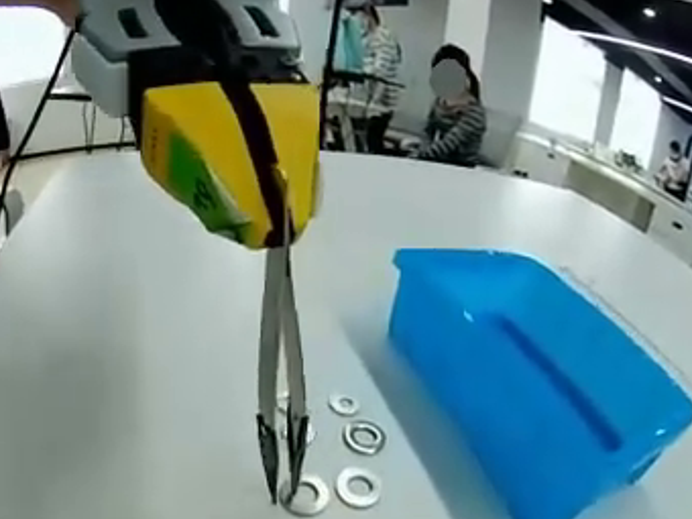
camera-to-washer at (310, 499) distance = 15 centimeters
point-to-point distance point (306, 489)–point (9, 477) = 13 centimeters
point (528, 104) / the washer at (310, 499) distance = 465 centimeters
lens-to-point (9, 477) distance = 12 centimeters
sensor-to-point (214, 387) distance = 19 centimeters
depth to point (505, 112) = 220 centimeters
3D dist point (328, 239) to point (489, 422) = 24 centimeters
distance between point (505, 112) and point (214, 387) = 241 centimeters
